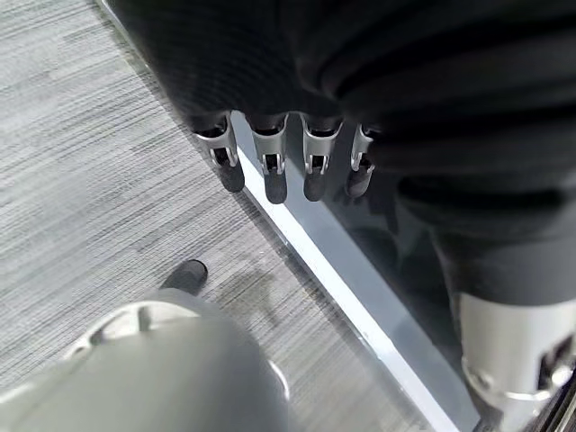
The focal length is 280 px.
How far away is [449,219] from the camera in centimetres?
6.2

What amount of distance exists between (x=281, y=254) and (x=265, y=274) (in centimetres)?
5.2

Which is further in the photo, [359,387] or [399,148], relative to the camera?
[359,387]

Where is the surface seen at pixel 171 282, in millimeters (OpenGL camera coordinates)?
(-221, -90, -509)

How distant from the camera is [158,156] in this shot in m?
0.549

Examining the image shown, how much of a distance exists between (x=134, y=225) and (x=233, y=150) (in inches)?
18.11

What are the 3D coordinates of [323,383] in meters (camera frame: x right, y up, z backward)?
(0.056, -0.292, -0.543)

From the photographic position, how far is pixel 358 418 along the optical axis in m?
0.544

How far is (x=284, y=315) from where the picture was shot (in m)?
0.552

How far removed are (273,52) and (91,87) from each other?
0.658m

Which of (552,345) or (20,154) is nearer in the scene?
(552,345)

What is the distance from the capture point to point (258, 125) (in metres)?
0.120

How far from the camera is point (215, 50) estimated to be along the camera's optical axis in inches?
2.49

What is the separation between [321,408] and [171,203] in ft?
1.581

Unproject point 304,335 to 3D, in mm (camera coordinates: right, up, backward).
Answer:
(20, -202, -553)

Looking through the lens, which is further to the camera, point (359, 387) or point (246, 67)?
point (359, 387)

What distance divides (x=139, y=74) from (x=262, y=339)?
1.901ft

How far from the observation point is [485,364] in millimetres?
74

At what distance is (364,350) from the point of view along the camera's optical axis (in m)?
0.573

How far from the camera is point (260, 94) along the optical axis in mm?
75
